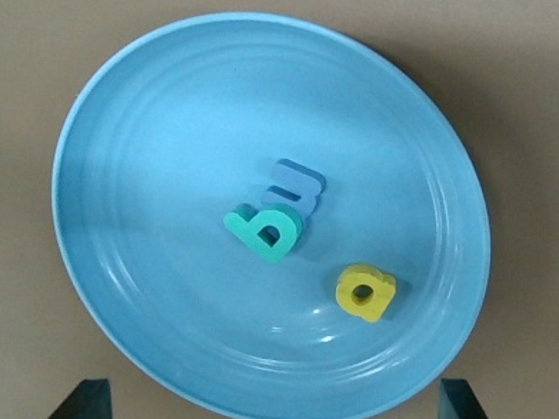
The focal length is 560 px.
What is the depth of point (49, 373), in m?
0.33
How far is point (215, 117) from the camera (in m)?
0.25
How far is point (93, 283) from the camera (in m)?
0.27
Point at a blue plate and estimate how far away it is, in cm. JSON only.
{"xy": [137, 178], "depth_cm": 26.4}
